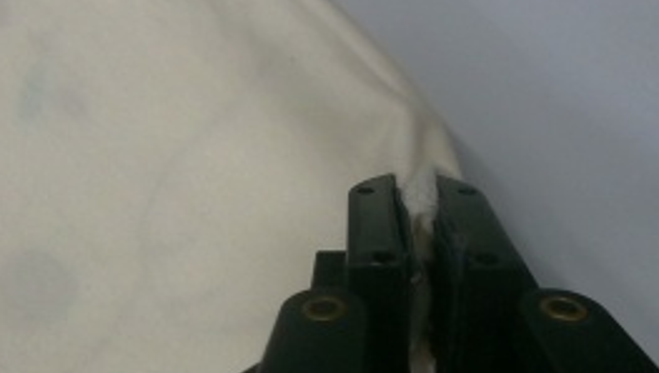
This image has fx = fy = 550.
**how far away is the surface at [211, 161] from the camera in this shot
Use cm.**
Roughly 14.7 cm from the viewpoint.

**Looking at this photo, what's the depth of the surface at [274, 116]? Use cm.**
Maybe 14.9 cm.

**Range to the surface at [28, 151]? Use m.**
Approximately 0.158 m.

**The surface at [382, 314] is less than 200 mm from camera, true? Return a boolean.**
true

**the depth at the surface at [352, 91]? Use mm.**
143 mm.

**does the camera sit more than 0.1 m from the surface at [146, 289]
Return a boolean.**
true

